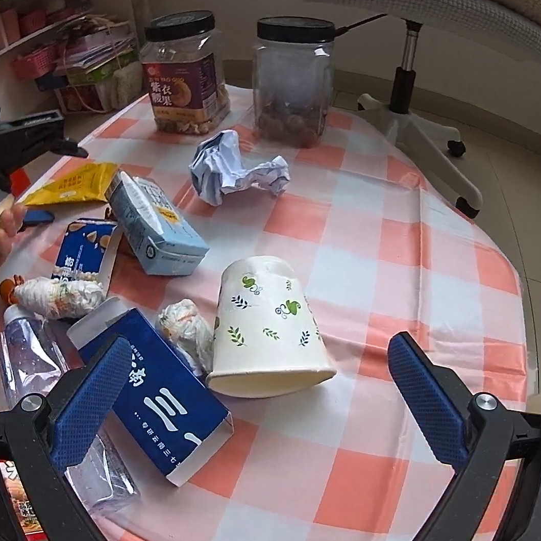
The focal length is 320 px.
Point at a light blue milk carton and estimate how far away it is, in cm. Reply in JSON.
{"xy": [155, 222], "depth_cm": 23.7}
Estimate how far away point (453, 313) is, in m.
0.24
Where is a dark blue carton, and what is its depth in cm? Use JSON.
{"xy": [165, 406], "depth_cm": 16.3}
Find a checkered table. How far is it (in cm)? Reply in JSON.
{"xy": [390, 243], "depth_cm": 28.8}
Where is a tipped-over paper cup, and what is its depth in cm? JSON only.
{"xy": [270, 329], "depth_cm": 17.7}
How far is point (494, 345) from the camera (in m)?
0.21
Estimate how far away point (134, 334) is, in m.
0.20
